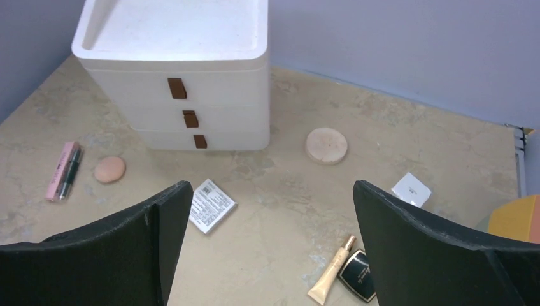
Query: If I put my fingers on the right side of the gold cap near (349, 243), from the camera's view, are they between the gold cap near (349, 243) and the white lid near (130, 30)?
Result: No.
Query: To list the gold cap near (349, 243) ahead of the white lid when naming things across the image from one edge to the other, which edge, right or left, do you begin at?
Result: Right.
